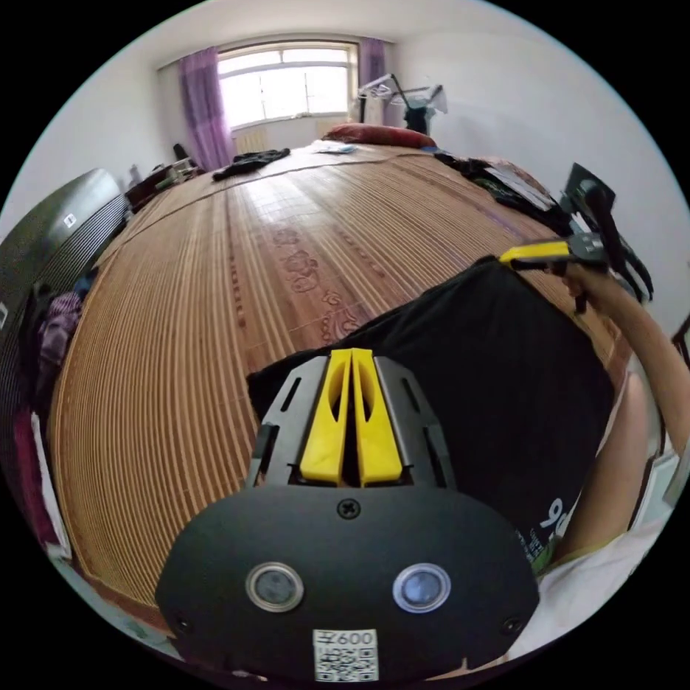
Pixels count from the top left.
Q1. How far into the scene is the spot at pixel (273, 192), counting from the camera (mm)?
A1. 1015mm

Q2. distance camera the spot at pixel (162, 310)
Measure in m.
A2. 0.541m

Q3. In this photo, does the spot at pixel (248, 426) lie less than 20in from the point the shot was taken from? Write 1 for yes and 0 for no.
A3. 1

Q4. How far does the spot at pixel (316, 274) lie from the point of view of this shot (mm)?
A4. 586mm

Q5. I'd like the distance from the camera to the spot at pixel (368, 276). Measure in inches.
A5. 22.7in

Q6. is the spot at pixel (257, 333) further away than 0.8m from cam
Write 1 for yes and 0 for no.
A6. 0

